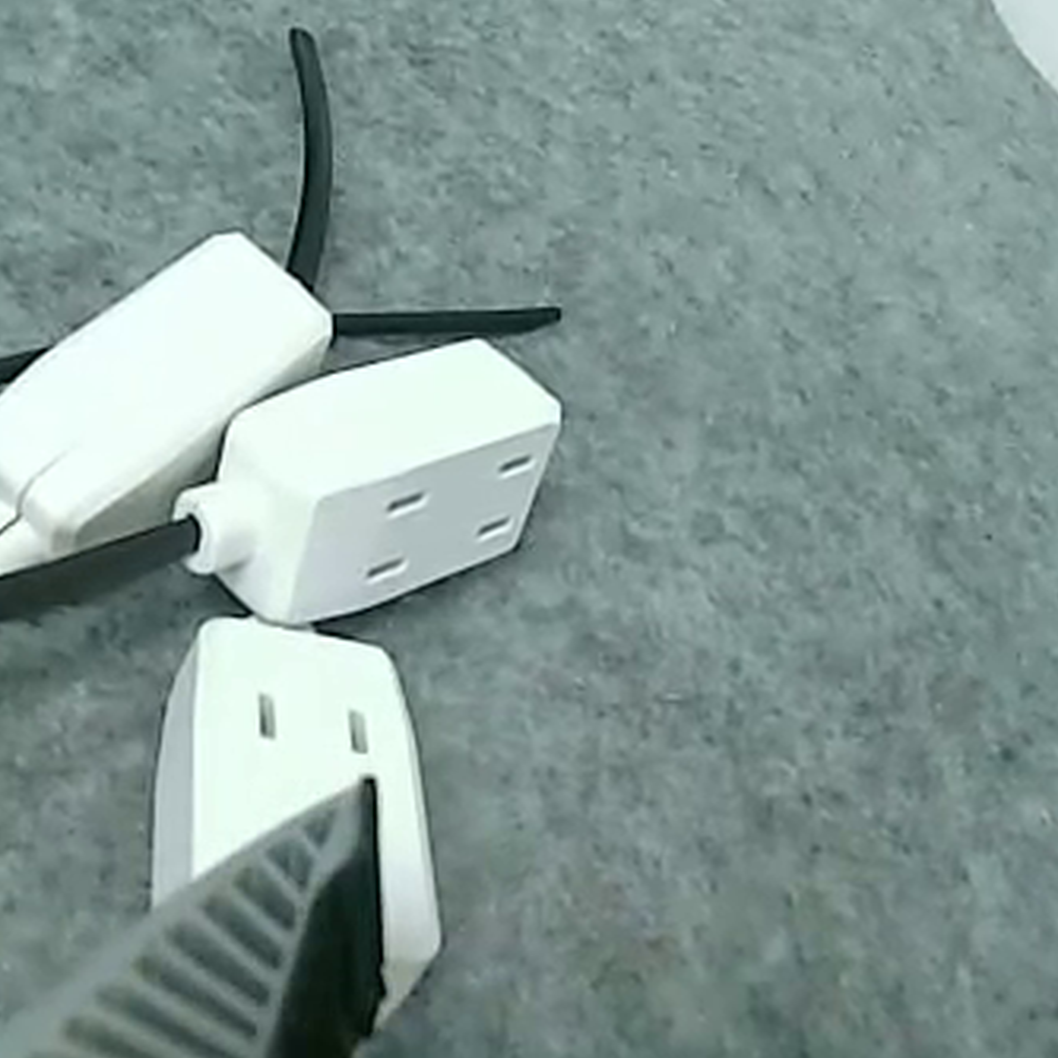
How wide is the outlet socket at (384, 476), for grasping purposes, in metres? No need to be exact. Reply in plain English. The true width of the outlet socket at (384, 476) is 0.03 m.
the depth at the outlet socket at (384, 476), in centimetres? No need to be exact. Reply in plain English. The depth of the outlet socket at (384, 476) is 18 cm.
